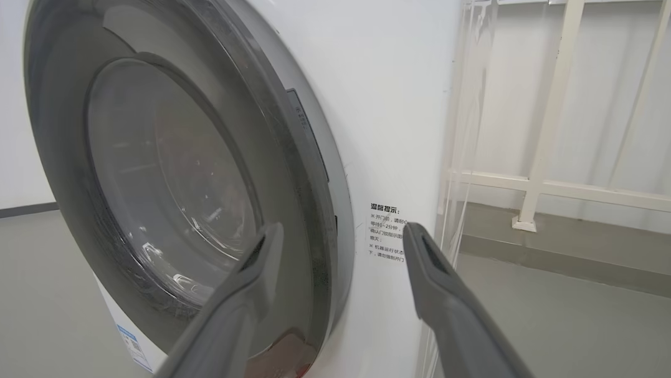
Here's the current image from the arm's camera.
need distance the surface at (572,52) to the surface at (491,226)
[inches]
Approximately 22.1 in.
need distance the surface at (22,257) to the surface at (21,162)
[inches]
Approximately 20.8 in.
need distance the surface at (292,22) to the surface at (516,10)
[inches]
Approximately 41.9 in.
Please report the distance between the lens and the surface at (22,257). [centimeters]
Approximately 113.2 cm.
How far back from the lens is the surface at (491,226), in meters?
Approximately 1.069 m.
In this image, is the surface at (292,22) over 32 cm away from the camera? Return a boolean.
False
